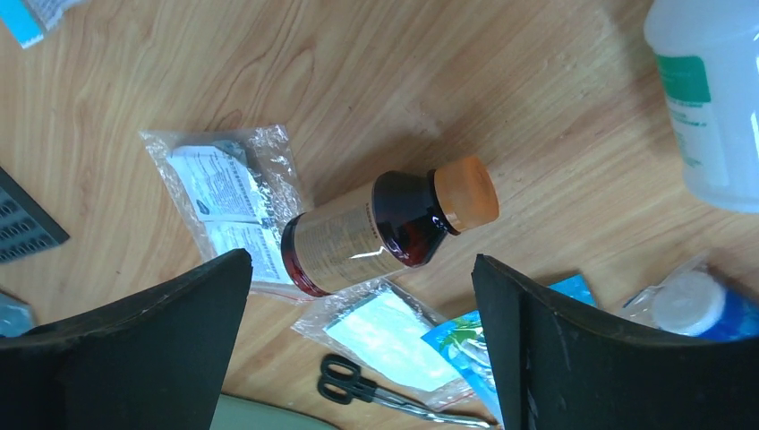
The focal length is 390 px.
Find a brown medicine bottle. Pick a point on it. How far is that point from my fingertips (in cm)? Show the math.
Where the fingertips would meet: pixel (360, 259), depth ≈ 14.9 cm
Brown medicine bottle: pixel (375, 233), depth ≈ 15.9 cm
Ahead = object depth − fingertip depth = 15.9 − 14.9 = 1.0 cm
Right of the fingertips ≈ 0.6 cm
Down from the fingertips ≈ -1.0 cm
Distance = √(ahead² + right² + down²) = √(1.0² + 0.6² + (-1.0)²) = 1.5 cm
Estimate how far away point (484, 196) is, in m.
0.150
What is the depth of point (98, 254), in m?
0.301
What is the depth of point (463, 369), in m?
0.241
